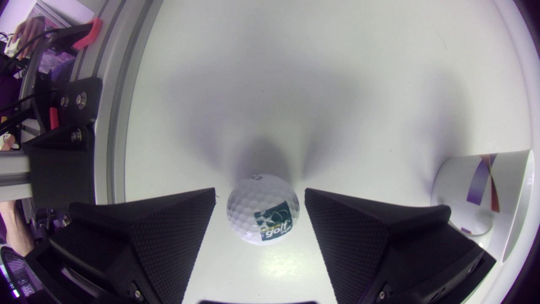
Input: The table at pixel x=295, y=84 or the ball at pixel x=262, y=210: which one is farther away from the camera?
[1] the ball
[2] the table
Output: 2
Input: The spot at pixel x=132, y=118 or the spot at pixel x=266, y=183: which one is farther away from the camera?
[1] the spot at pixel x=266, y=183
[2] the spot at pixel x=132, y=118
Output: 2
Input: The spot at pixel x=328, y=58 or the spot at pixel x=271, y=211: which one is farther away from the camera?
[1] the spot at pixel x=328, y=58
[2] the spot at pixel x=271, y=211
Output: 1
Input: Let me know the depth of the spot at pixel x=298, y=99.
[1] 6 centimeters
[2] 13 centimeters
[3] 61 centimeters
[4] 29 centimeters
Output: 2
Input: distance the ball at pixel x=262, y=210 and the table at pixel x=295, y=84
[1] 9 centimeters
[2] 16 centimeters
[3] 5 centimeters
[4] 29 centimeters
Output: 1
